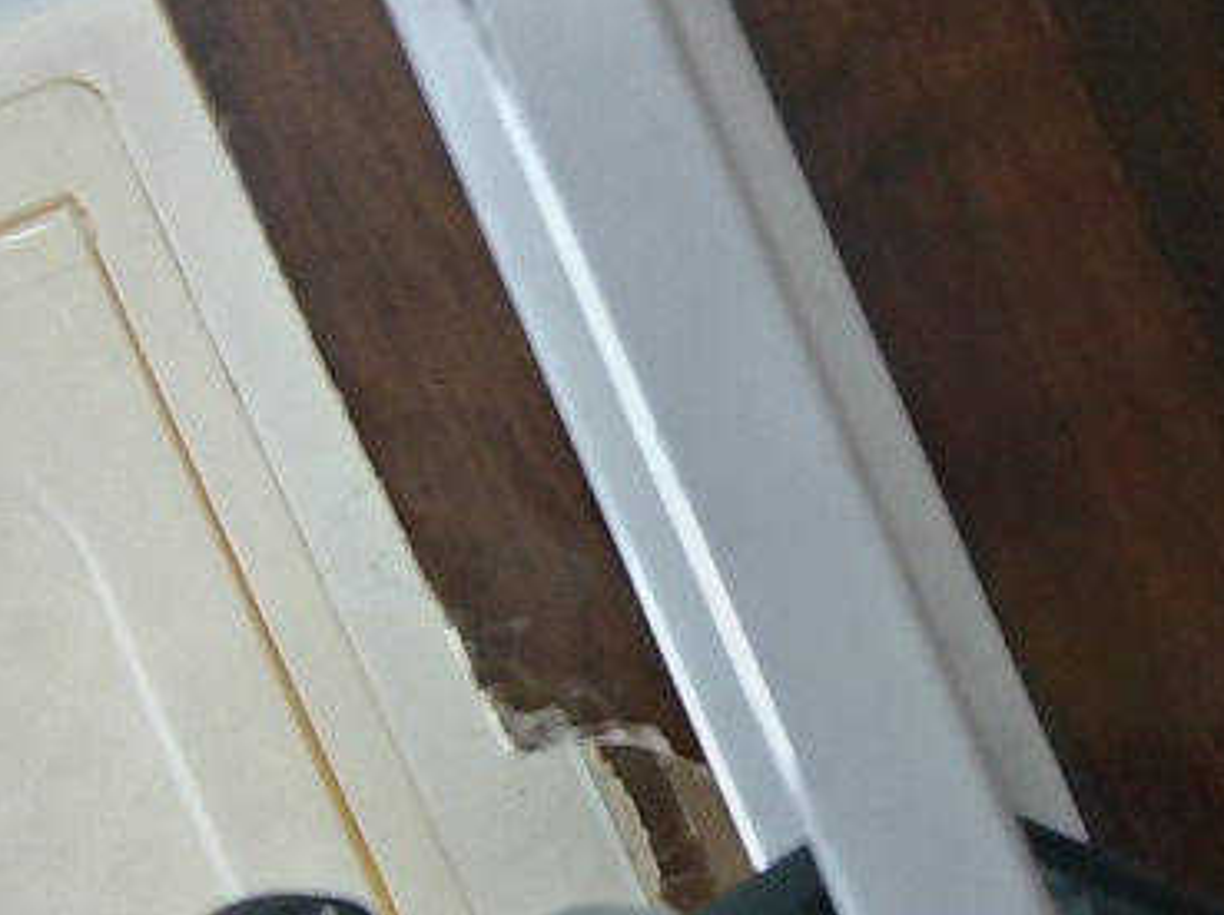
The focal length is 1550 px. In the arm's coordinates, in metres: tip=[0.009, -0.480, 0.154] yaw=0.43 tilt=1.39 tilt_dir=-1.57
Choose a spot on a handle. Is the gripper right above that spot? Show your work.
Handle: pixel (724, 518)
Where the gripper would land: (1008, 749)
Error right in the picture: about -0.025 m
Error up in the picture: about 0.043 m
Picture right, in the arm's axes = (cos(yaw), sin(yaw)) = (cos(0.43), sin(0.43)) = (0.909, 0.417)
Picture up, in the arm's axes = (-sin(yaw), cos(yaw)) = (-0.417, 0.909)
Move = error right * picture right + error up * picture up = -0.025 * (0.909, 0.417) + 0.043 * (-0.417, 0.909) = (-0.041, 0.029) m
Target = tip + move = (0.009, -0.480) + (-0.041, 0.029) = (-0.032, -0.451) m
Distance to move = sqrt((-0.041)^2 + 0.029^2) = 0.050 m
Lined up (within 0.02 m)? 0.050 >= 0.02, so no
